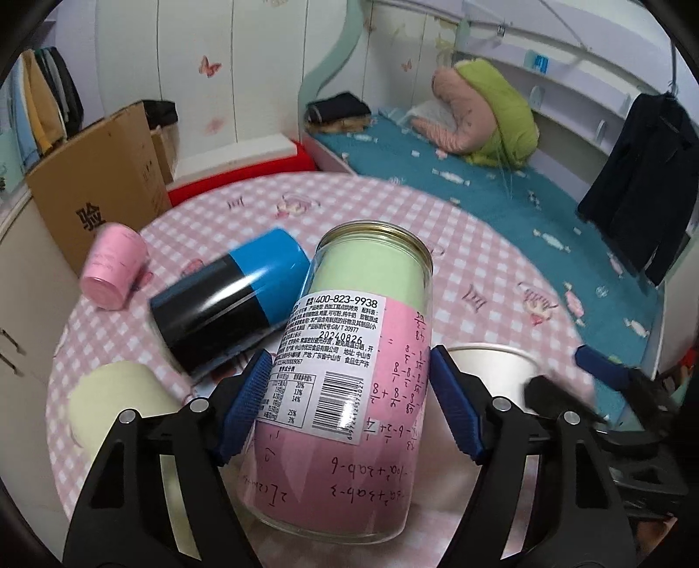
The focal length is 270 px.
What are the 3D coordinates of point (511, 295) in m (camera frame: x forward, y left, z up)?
(0.233, -0.161, -0.015)

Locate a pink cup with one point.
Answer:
(114, 271)

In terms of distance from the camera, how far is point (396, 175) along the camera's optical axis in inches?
38.06

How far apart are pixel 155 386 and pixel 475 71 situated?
1.647m

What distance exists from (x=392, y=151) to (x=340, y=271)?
1.186m

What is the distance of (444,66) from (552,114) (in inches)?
33.89

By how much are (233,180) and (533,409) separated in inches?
50.87

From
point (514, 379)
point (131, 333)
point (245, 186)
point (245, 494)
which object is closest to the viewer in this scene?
point (245, 494)

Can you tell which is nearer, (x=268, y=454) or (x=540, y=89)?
(x=268, y=454)

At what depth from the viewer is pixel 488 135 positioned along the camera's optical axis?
1.043m

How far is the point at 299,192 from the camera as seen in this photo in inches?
12.96

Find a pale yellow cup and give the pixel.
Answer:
[118, 398]

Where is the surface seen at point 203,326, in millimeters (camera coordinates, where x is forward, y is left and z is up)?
(133, 82, -25)

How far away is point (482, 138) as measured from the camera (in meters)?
1.060

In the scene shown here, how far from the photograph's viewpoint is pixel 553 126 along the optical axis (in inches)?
39.94

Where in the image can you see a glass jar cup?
(350, 402)

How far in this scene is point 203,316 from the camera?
0.437 feet

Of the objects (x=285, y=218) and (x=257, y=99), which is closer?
(x=285, y=218)

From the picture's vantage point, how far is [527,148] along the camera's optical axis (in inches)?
40.96

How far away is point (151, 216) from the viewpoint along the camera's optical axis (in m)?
0.708
